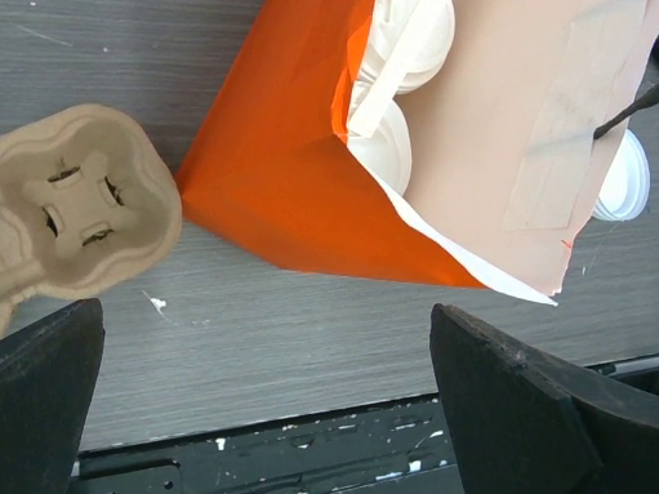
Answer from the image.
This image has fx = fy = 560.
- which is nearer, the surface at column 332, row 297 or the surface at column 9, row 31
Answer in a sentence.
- It's the surface at column 9, row 31.
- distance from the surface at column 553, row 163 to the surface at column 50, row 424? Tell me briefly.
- Around 21.5 centimeters.
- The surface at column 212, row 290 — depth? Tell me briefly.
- 42.0 centimeters, roughly.
